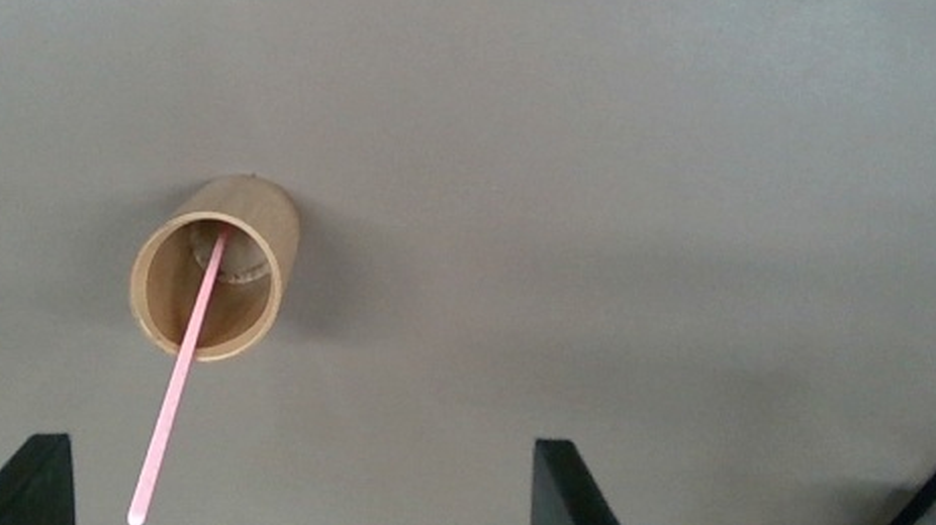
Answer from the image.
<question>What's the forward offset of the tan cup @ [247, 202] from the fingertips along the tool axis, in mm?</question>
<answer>About 296 mm.</answer>
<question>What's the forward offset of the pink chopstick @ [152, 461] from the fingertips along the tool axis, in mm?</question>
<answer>About 191 mm.</answer>
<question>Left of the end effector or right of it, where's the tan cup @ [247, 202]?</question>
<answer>Left.</answer>
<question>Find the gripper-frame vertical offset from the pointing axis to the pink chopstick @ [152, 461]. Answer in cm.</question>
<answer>9.9 cm down.</answer>
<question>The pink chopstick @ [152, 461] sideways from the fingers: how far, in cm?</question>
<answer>8.5 cm left.</answer>
